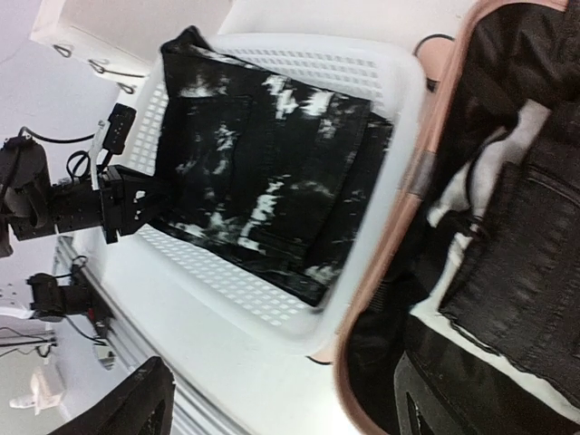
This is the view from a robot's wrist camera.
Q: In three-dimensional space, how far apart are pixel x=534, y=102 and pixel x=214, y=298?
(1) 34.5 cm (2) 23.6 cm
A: 1
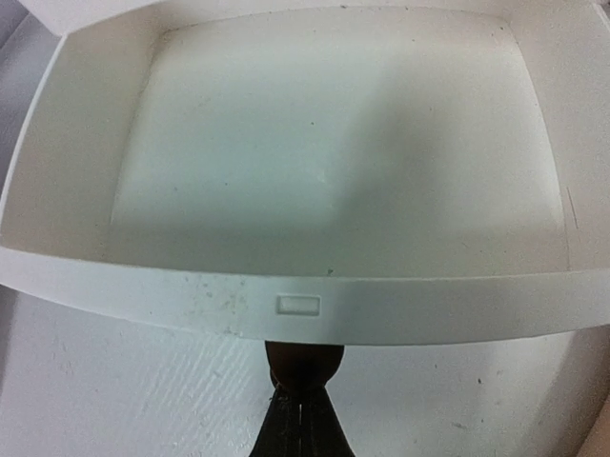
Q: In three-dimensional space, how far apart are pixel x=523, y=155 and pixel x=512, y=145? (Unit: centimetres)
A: 0.8 cm
